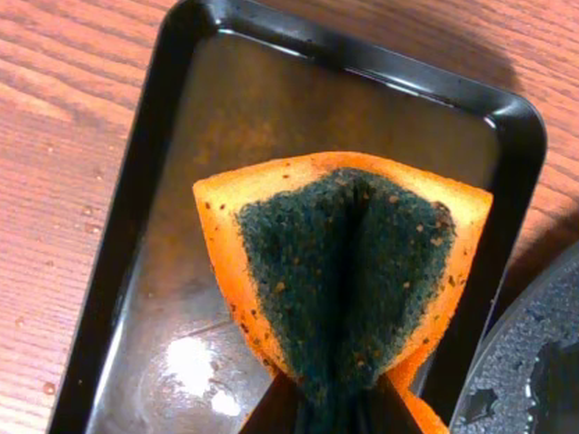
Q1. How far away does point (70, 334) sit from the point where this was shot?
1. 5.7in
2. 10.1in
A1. 2. 10.1in

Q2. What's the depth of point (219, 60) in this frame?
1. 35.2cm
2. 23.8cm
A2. 2. 23.8cm

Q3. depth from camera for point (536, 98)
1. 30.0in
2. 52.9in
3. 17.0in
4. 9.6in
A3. 4. 9.6in

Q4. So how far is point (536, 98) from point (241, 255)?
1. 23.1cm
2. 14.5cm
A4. 1. 23.1cm

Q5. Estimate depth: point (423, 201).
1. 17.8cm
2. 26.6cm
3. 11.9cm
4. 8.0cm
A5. 4. 8.0cm

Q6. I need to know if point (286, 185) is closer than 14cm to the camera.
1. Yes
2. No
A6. 1. Yes

